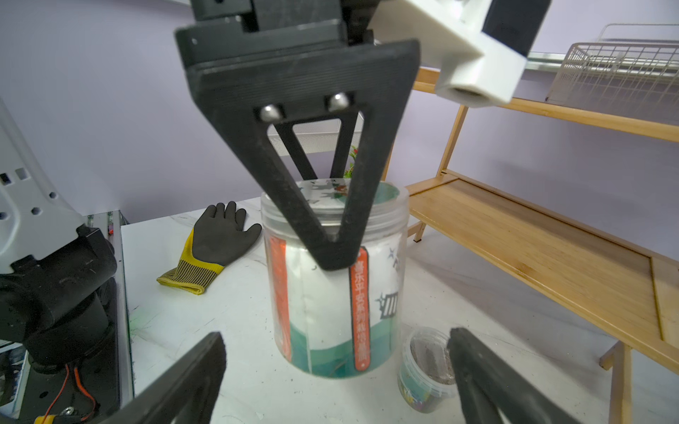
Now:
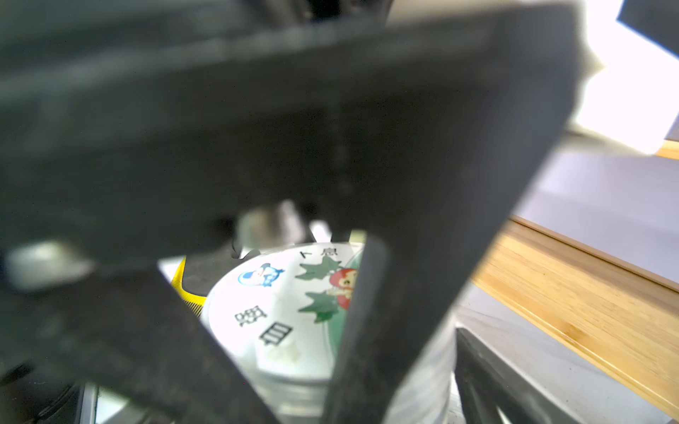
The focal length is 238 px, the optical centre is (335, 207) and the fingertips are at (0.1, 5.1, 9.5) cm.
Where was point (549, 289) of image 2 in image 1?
[511, 241]
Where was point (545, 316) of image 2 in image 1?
[503, 258]
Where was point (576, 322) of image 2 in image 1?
[528, 262]
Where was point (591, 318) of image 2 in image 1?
[541, 260]
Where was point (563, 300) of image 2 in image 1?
[521, 248]
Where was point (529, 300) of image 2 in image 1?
[494, 248]
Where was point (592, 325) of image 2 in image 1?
[541, 265]
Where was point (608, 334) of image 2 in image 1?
[552, 270]
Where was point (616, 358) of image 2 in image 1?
[554, 285]
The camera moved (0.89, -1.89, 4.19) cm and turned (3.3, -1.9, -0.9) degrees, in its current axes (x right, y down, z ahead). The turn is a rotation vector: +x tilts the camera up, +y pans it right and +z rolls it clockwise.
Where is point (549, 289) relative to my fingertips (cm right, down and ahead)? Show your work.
Same point in image 1: (511, 241)
Lens distortion: small, but non-square pixels can throw off triangulation
Estimated depth ≈ 24.5 cm
Right of the camera ≈ 22.0 cm
Down from the camera ≈ 8.0 cm
Offset = (right, down, depth) − fingertips = (22.0, 8.0, 24.5) − (0.1, 5.1, 9.5) = (21.9, 2.9, 15.0) cm
Between the fingers? no
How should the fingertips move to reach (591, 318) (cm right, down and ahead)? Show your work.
Same point in image 1: (541, 260)
Lens distortion: small, but non-square pixels can throw off triangulation
Estimated depth ≈ 21.8 cm
Right of the camera ≈ 23.5 cm
Down from the camera ≈ 9.5 cm
Offset = (right, down, depth) − fingertips = (23.5, 9.5, 21.8) − (0.1, 5.1, 9.5) = (23.4, 4.4, 12.3) cm
Between the fingers? no
